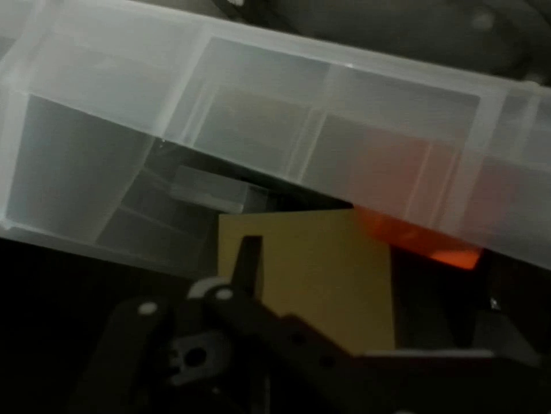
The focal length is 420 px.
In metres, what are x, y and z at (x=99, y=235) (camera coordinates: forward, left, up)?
(0.250, 0.101, -0.016)

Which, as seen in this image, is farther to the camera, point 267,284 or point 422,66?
point 267,284

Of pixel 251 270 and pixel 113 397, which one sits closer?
pixel 113 397

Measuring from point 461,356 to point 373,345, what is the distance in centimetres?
11.6

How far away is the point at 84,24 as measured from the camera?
176 millimetres

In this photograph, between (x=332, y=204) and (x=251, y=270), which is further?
(x=332, y=204)

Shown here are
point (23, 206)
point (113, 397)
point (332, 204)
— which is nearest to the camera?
point (113, 397)

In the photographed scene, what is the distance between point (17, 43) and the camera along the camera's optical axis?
0.606ft

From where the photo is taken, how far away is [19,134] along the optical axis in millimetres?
191

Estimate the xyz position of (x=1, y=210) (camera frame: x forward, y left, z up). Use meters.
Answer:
(0.196, 0.122, -0.002)

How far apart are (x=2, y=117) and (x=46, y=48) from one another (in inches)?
1.42

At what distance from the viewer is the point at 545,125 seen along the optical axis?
0.111m

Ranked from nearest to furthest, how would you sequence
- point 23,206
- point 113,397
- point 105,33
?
point 113,397 → point 105,33 → point 23,206

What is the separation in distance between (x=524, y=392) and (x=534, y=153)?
63 mm

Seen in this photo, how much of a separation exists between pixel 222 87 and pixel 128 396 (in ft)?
0.334

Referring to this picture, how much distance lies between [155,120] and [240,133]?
0.109 ft

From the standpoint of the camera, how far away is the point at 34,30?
0.606 feet

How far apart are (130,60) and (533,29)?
0.499 feet

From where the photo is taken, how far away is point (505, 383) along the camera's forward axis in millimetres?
84

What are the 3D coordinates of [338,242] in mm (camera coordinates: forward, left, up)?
(218, -33, -18)

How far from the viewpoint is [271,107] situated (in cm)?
13.9

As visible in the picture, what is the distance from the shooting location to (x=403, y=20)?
184 millimetres

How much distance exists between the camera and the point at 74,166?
21.9cm
